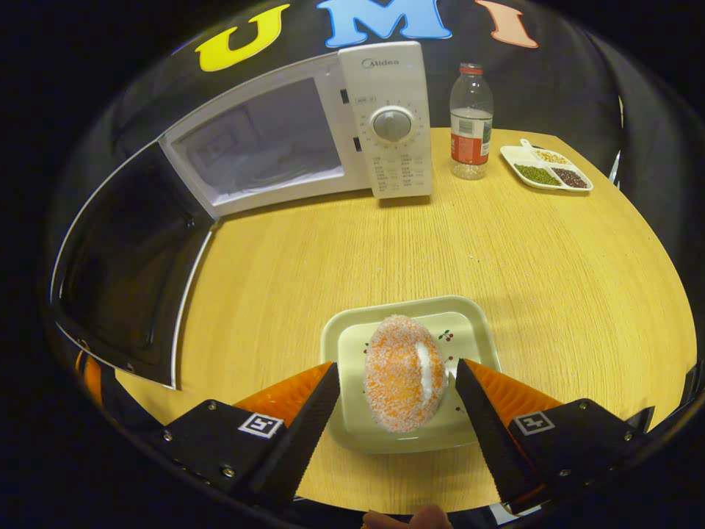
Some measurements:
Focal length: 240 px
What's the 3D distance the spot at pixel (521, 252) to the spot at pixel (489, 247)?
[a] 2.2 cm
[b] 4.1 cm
[b] 4.1 cm
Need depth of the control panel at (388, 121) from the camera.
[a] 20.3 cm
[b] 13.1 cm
[a] 20.3 cm
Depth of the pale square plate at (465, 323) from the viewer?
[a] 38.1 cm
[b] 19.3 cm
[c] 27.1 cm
[b] 19.3 cm
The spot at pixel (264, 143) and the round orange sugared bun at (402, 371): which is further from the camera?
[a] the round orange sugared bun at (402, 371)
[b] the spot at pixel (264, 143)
[b] the spot at pixel (264, 143)
